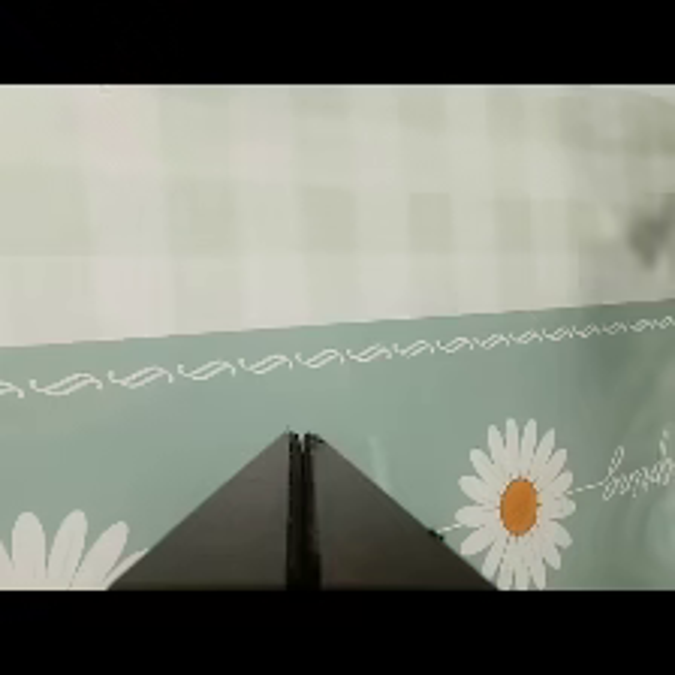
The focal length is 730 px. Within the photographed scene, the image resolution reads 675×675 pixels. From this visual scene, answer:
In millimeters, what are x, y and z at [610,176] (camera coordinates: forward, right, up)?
(555, 227, 133)

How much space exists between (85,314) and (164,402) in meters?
0.055

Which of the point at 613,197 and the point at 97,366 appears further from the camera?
the point at 613,197

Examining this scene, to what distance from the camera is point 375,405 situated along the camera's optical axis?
1.371 ft

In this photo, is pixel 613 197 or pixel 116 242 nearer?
pixel 116 242

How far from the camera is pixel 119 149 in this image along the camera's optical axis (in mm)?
337

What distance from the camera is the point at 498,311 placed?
0.479 metres

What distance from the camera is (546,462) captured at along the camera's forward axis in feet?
1.644

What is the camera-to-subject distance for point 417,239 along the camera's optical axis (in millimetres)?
441

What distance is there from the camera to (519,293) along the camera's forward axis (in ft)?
1.611

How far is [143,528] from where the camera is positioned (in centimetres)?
33.6

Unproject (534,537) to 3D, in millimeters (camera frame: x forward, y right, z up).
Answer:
(490, 149, -128)

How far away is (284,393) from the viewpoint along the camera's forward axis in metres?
0.383

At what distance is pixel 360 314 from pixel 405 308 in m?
0.034

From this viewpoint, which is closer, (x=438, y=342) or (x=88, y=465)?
(x=88, y=465)

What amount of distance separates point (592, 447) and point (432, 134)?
0.841 ft

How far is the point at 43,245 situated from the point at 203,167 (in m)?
0.090

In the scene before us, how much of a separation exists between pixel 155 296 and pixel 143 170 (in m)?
0.060

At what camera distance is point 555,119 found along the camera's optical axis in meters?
0.521

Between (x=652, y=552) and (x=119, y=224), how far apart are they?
479mm

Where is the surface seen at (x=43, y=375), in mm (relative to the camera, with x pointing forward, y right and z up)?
(314, -118, -11)
